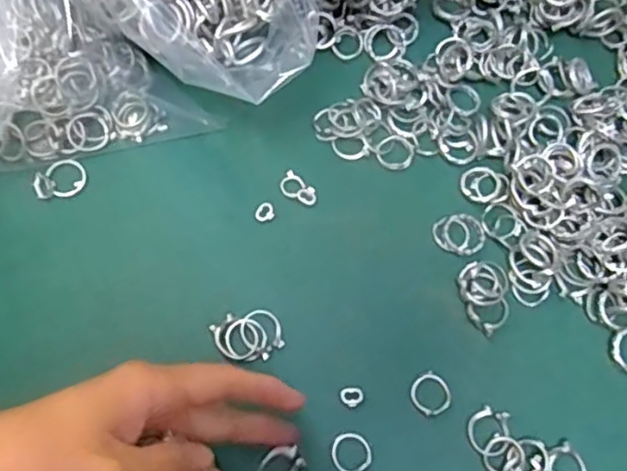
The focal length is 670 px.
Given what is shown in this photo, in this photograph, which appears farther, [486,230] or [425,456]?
[486,230]

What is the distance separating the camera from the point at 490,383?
347 mm

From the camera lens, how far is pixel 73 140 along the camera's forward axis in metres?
0.376

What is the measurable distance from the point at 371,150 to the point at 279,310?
108 mm

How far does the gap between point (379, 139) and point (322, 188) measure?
4.5 cm

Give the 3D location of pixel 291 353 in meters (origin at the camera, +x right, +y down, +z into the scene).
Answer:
(-0.011, 0.061, 0.348)

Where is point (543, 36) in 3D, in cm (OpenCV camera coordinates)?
(14.3, -12.3, 41.3)

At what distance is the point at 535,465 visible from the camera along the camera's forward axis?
0.332 meters

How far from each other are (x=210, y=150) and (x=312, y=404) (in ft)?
0.506

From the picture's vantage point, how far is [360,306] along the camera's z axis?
1.178 feet

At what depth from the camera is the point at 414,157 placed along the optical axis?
1.256 ft

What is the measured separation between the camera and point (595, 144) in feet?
1.231

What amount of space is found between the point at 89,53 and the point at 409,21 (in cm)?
19.3

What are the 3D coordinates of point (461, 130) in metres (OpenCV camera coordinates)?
(0.086, -0.061, 0.387)

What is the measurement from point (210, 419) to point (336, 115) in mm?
188

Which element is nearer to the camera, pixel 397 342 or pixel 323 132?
pixel 397 342

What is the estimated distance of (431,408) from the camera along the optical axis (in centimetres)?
34.1

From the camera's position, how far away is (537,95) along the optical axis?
0.401 m

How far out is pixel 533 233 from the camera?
0.369 meters

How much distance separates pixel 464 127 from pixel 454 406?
158 mm
